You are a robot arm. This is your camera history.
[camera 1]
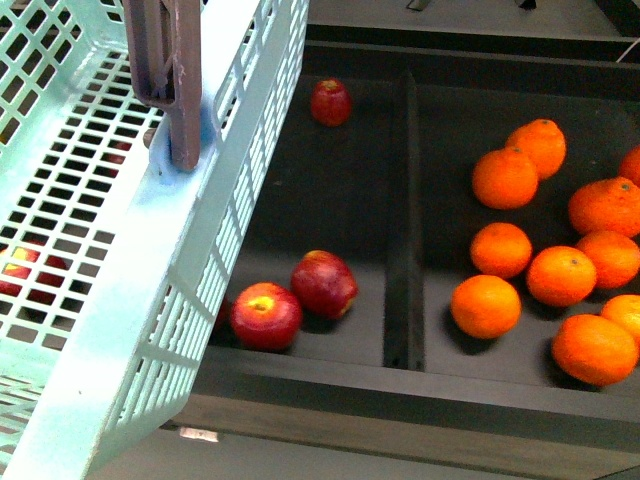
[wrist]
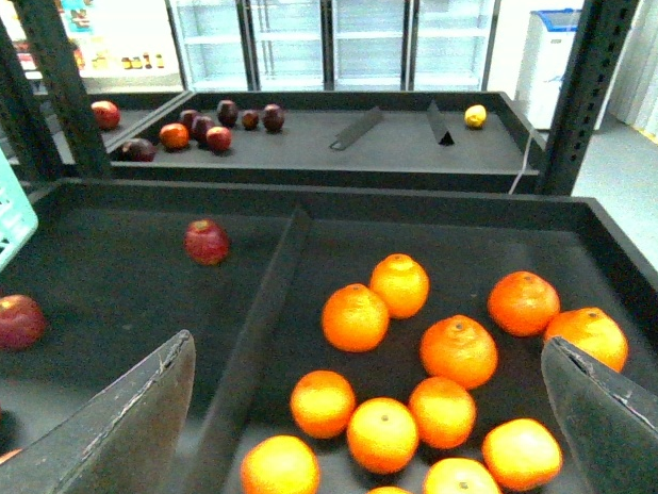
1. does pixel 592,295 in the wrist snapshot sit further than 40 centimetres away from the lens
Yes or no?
yes
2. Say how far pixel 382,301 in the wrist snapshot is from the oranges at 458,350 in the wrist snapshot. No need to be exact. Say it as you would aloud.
fifteen centimetres
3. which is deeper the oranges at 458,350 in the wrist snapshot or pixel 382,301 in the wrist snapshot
pixel 382,301 in the wrist snapshot
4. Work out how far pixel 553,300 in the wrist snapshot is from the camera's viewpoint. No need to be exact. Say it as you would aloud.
fifty-nine centimetres
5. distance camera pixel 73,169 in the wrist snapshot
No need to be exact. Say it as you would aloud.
one hundred ten centimetres
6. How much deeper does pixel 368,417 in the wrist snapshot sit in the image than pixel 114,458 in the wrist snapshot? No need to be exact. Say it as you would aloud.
thirty-eight centimetres
